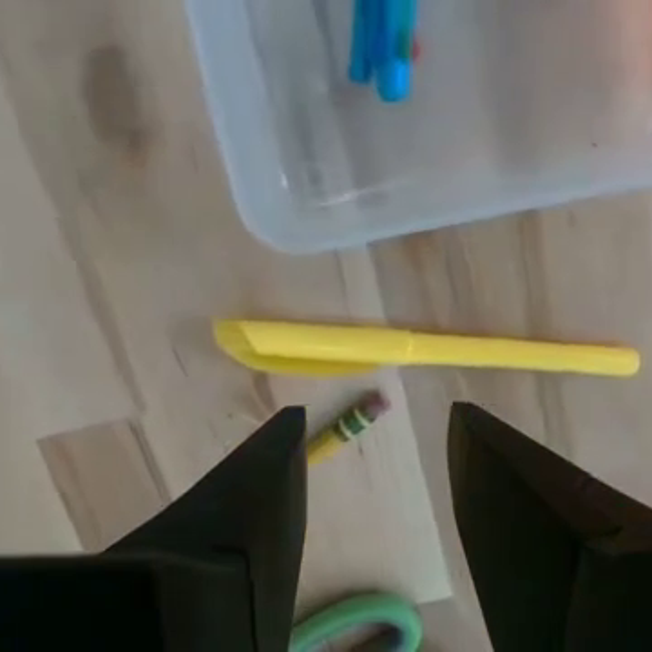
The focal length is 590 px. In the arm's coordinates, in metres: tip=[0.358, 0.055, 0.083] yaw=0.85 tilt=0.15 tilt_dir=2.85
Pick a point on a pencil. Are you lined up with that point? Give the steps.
Pencil: pixel (345, 430)
Spot straight below the gripper: (367, 327)
Error right in the image ≈ -0.007 m
Error up in the image ≈ -0.037 m
Image right, in the arm's axes = (cos(yaw), sin(yaw)) = (cos(0.85), sin(0.85)) = (0.660, 0.751)
Image up, in the arm's axes = (-sin(yaw), cos(yaw)) = (-0.751, 0.660)
Move = error right × image right + error up × image up = -0.007 × (0.660, 0.751) + (-0.037) × (-0.751, 0.660) = (0.023, -0.030) m
Target = tip + move = (0.358, 0.055) + (0.023, -0.030) = (0.381, 0.025) m
Length of the move = √(0.023² + (-0.030)²) = 0.038 m
Lined up (within 0.02 m)? 0.038 ≥ 0.02, so no
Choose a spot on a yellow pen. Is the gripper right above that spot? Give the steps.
Yellow pen: pixel (426, 348)
Spot straight below the gripper: (367, 327)
Error right in the image ≈ 0.019 m
Error up in the image ≈ -0.008 m
Image right, in the arm's axes = (cos(yaw), sin(yaw)) = (cos(0.85), sin(0.85)) = (0.660, 0.751)
Image up, in the arm's axes = (-sin(yaw), cos(yaw)) = (-0.751, 0.660)
Move = error right × image right + error up × image up = 0.019 × (0.660, 0.751) + (-0.008) × (-0.751, 0.660) = (0.019, 0.009) m
Target = tip + move = (0.358, 0.055) + (0.019, 0.009) = (0.377, 0.064) m
Length of the move = √(0.019² + 0.009²) = 0.021 m
Lined up (within 0.02 m)? 0.021 ≥ 0.02, so no
